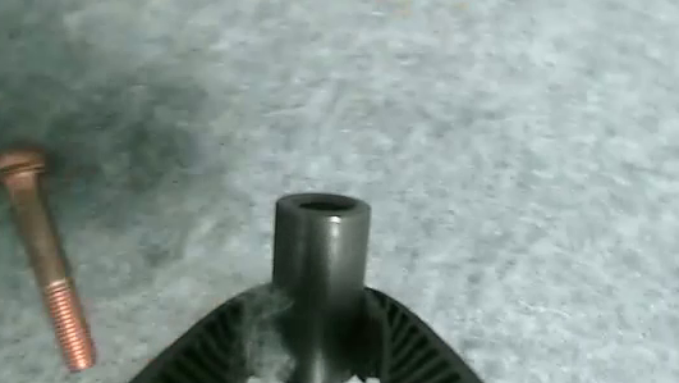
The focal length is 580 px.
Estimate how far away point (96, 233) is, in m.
0.193
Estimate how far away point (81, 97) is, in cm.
19.7
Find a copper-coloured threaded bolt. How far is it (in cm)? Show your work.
Location: (41, 259)
Opposite edges: (11, 149), (69, 367)
Apparent size = √((69 − 11)² + (367 − 149)²) = 226 px
Real size ≈ 7.3 cm
Distance from the camera = focal length × real size / apparent size = 580 × 7.3 / 226 = 18.7 cm
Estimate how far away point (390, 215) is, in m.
0.213
